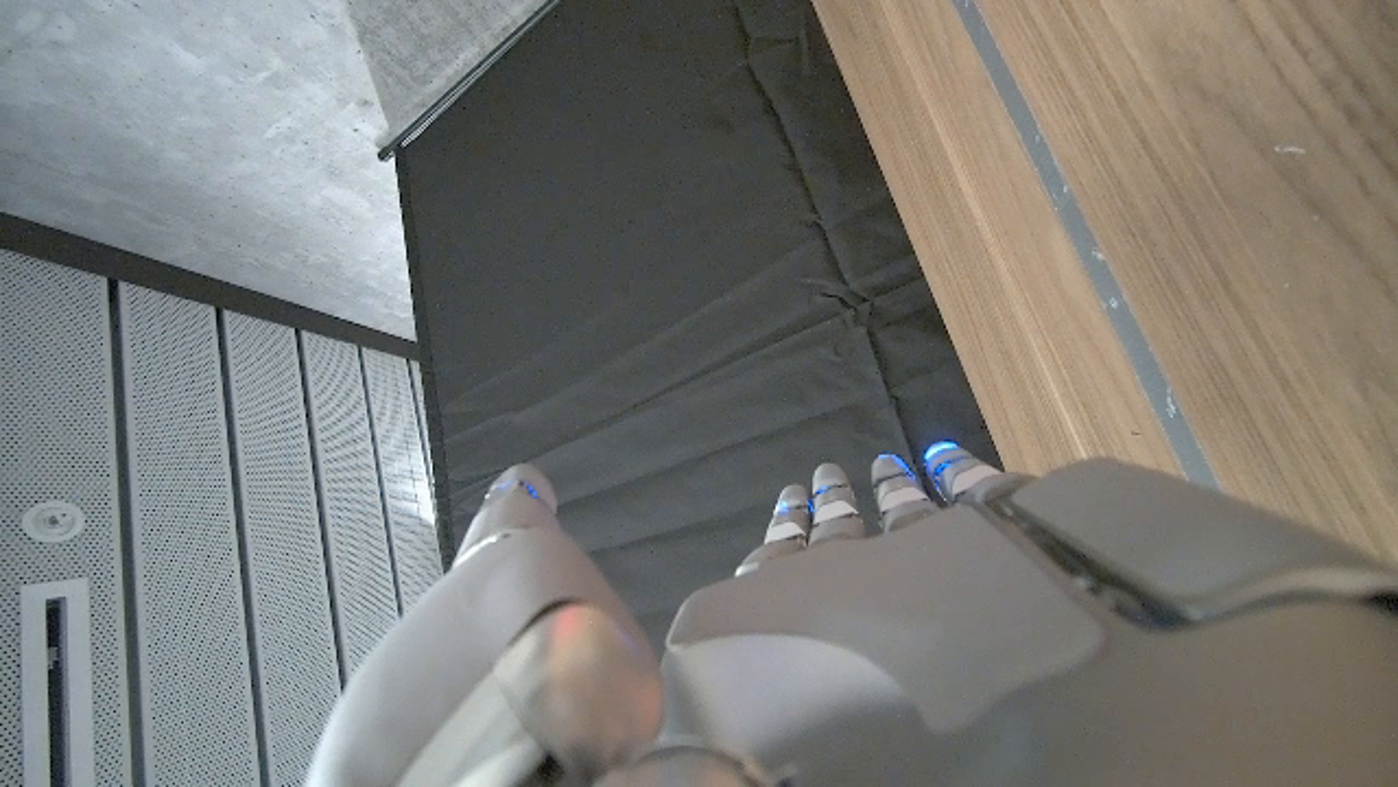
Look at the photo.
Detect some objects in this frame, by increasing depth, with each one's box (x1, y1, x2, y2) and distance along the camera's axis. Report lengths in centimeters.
wooden panel: [815, 0, 1177, 472]; 31.5 cm
black fabric screen: [398, 0, 996, 641]; 74.5 cm

